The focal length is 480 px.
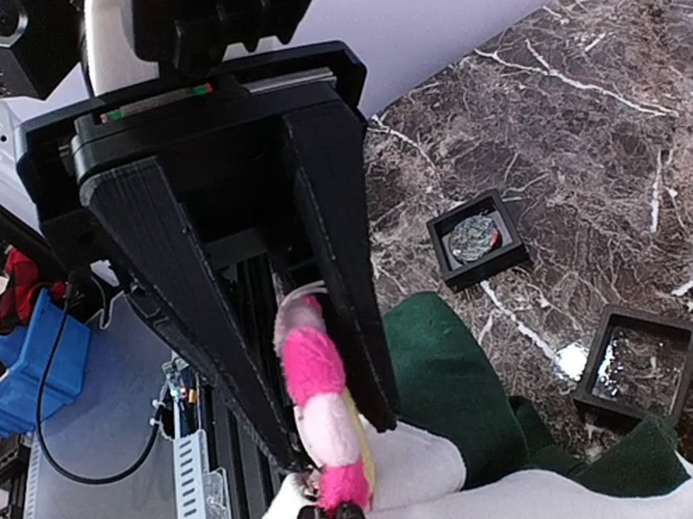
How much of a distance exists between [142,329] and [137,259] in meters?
0.58

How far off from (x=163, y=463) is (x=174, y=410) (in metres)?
0.06

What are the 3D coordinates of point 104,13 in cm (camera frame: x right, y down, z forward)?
(-5.3, -5.6, 8.8)

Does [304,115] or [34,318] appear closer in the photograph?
[304,115]

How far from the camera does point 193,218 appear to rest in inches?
4.44

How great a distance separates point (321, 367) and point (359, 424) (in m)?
0.01

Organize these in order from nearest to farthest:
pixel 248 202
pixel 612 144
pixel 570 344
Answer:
pixel 248 202, pixel 570 344, pixel 612 144

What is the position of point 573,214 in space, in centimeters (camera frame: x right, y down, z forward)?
(18.2, -3.7, 35.6)

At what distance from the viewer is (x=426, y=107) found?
0.55 metres

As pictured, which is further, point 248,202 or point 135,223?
point 248,202

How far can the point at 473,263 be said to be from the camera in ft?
1.19

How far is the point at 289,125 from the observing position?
113mm

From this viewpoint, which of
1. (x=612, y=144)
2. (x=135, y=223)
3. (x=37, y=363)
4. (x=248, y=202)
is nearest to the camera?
(x=135, y=223)

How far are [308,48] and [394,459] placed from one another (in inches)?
4.62

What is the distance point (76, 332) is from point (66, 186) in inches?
26.74

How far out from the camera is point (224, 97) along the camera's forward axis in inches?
4.52

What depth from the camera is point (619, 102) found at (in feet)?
1.28

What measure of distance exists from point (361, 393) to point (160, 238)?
0.06 m

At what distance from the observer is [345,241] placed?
11.0 cm

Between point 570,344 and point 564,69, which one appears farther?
point 564,69

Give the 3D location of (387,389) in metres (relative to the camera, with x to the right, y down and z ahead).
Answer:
(0.009, 0.030, 0.107)

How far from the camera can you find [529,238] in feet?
1.21

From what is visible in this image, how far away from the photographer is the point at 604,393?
268mm
